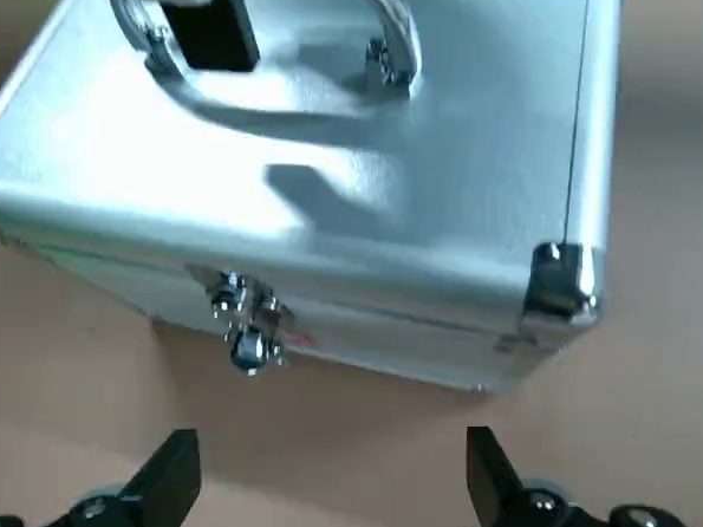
Find which of the silver case @ <161, 130> and pixel <241, 431> lies farther from the camera. Answer in a sentence. -> Measured from the camera, the farther of the silver case @ <161, 130> and pixel <241, 431> is pixel <241, 431>.
Find which of pixel <611, 421> and pixel <12, 424> lies farther from the camera. Answer in a sentence. -> Measured from the camera, the farther of pixel <611, 421> and pixel <12, 424> is pixel <12, 424>.
Find which of pixel <201, 321> and pixel <125, 148> lies farther from the camera. Answer in a sentence. -> Measured from the camera, the farther of pixel <201, 321> and pixel <125, 148> is pixel <201, 321>.
What's the spatial distance between pixel <611, 421> and the silver case @ <161, 130>? Answer in a sentence. -> The distance separating pixel <611, 421> and the silver case @ <161, 130> is roughly 10.6 in.
In three-dimensional space, how far apart are pixel <480, 38> and pixel <241, 431>? Answer in a sentence. -> Pixel <480, 38> and pixel <241, 431> sit about 9.6 in from each other.
